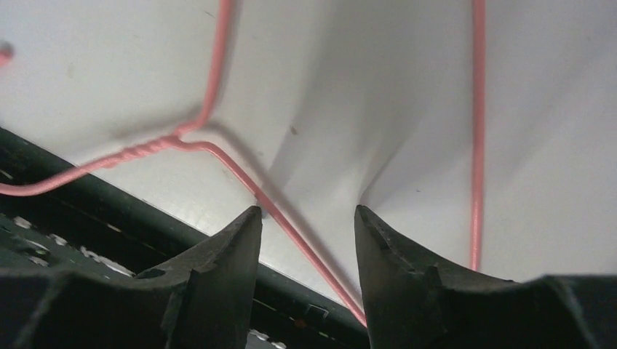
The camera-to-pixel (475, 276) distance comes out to 71 mm.
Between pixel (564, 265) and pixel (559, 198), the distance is 41 mm.
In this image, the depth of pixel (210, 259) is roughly 83 mm.
